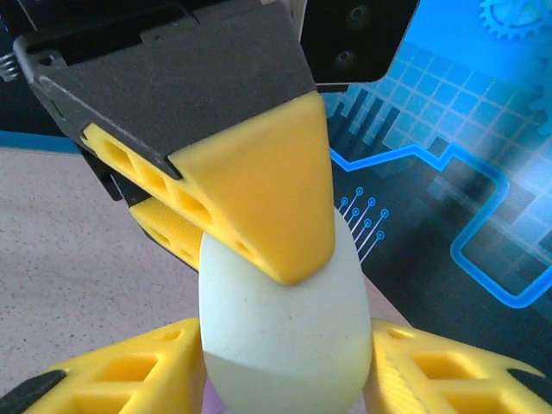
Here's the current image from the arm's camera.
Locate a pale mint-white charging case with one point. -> (276, 344)
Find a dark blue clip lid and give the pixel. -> no dark blue clip lid in this image
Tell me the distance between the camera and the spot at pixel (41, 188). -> 51.7 centimetres
